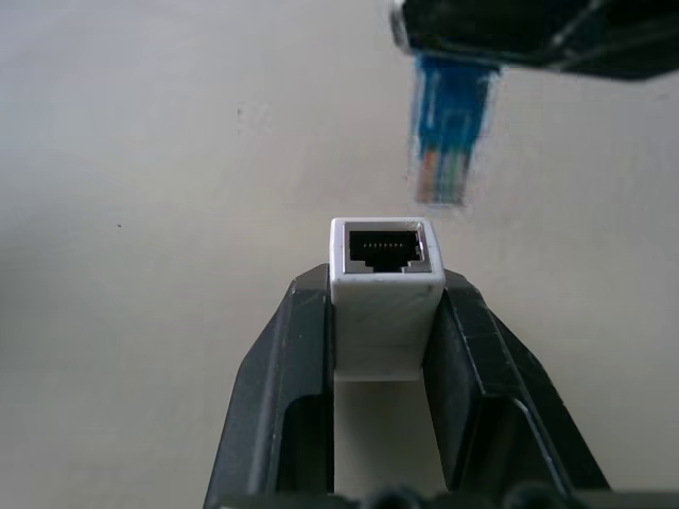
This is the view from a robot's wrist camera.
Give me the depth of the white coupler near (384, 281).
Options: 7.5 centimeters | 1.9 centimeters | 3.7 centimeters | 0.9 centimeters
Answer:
7.5 centimeters
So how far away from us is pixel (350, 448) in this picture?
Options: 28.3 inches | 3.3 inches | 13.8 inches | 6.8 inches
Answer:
3.3 inches
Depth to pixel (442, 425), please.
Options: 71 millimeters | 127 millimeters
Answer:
71 millimeters
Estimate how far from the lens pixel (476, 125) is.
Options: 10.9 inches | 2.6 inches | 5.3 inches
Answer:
2.6 inches
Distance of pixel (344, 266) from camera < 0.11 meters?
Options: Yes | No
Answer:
Yes
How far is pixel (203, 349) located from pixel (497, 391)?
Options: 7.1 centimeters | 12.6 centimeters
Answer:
7.1 centimeters
